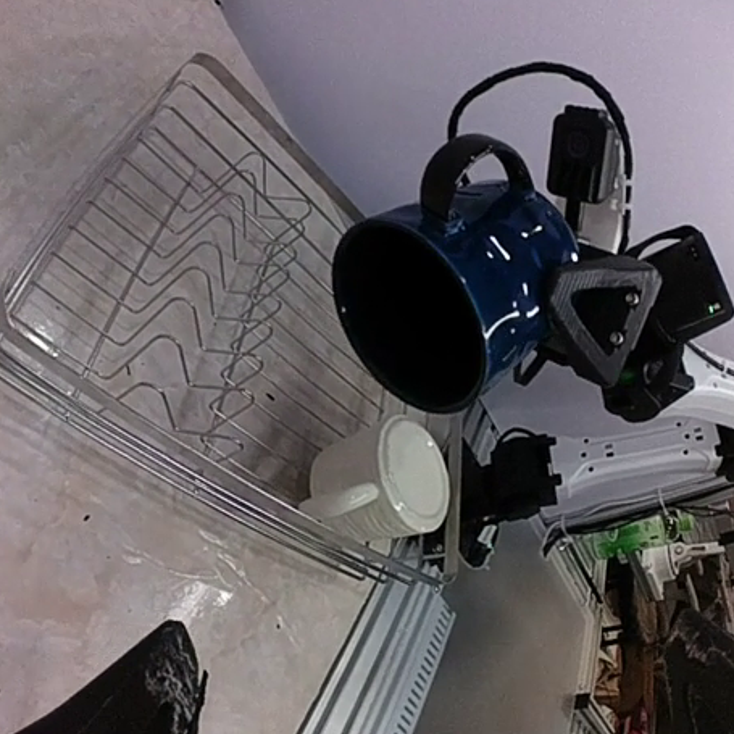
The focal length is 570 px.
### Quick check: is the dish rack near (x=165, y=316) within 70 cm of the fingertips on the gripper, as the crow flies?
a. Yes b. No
a. Yes

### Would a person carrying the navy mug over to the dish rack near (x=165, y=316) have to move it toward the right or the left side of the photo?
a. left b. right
a. left

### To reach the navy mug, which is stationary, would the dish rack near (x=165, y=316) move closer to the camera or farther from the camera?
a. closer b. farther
a. closer

